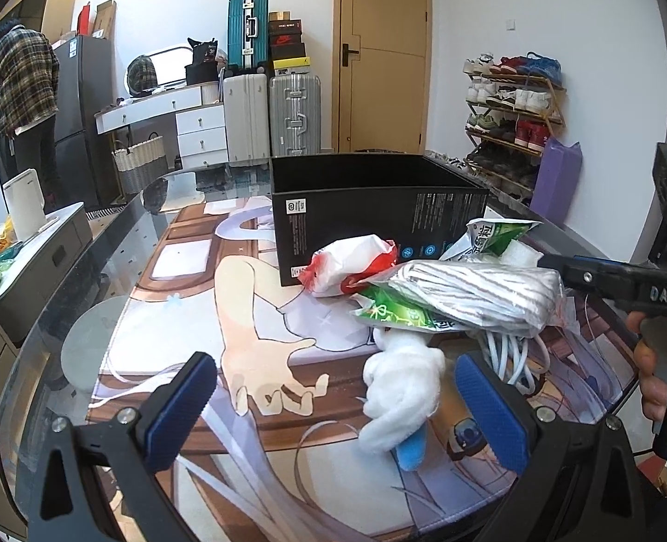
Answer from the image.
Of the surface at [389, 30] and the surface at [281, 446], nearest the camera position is the surface at [281, 446].
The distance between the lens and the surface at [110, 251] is 0.265 m.
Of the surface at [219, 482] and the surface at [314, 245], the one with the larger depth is the surface at [314, 245].
